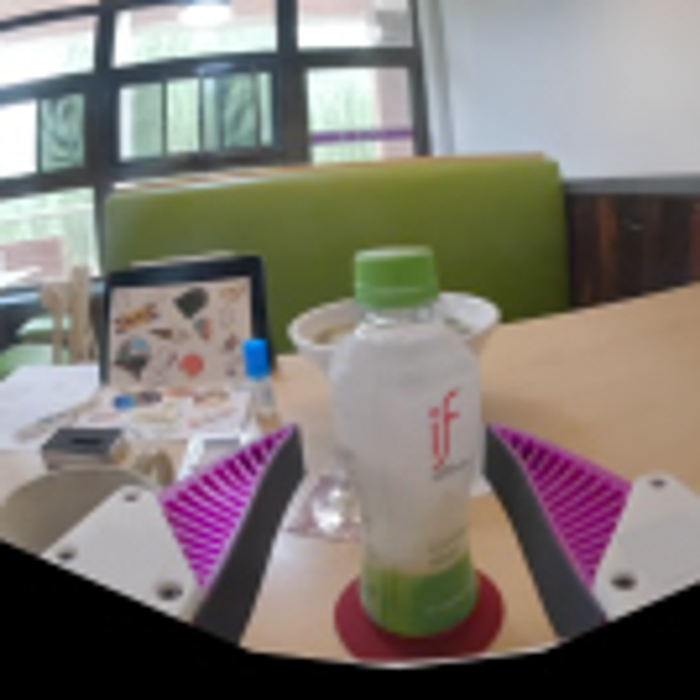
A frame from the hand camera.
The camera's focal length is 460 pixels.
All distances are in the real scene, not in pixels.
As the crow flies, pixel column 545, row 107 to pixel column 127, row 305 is 73 inches.
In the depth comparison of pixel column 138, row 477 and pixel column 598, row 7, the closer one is pixel column 138, row 477.
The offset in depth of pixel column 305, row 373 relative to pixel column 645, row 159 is -22 inches.
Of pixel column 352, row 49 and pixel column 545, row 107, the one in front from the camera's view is pixel column 545, row 107.
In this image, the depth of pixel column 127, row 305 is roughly 24 inches.
